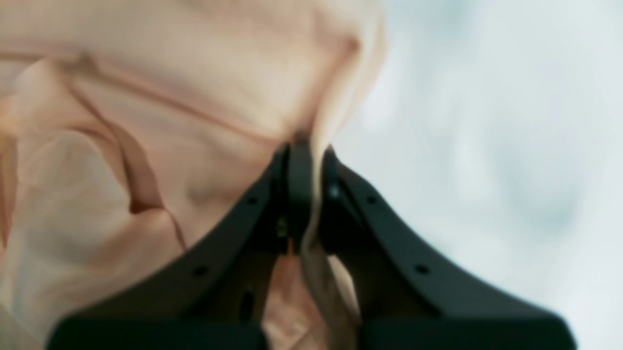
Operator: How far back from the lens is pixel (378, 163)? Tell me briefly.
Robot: The distance from the camera to pixel (378, 163) is 0.124 m.
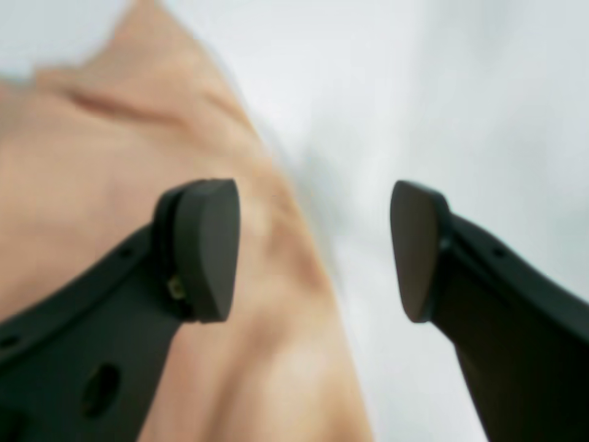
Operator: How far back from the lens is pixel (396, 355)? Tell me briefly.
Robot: The distance from the camera to pixel (396, 355) is 0.185 m.
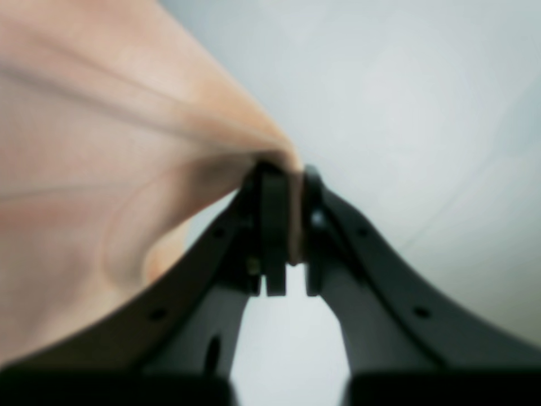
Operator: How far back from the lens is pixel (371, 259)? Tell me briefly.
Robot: The distance from the camera to pixel (371, 259) is 0.071 m.
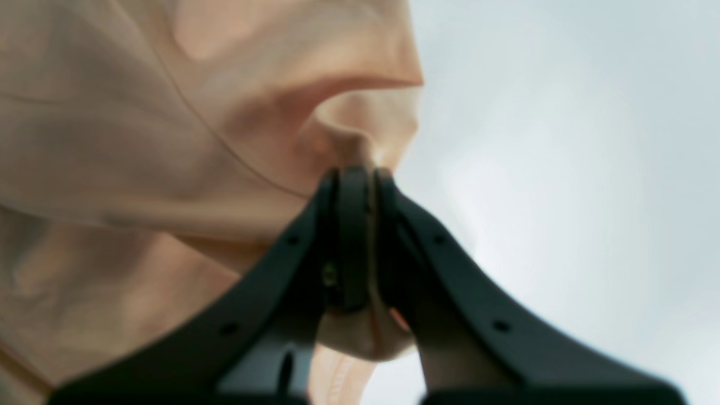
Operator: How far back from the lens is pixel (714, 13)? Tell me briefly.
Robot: The distance from the camera to pixel (714, 13) is 0.240 m.
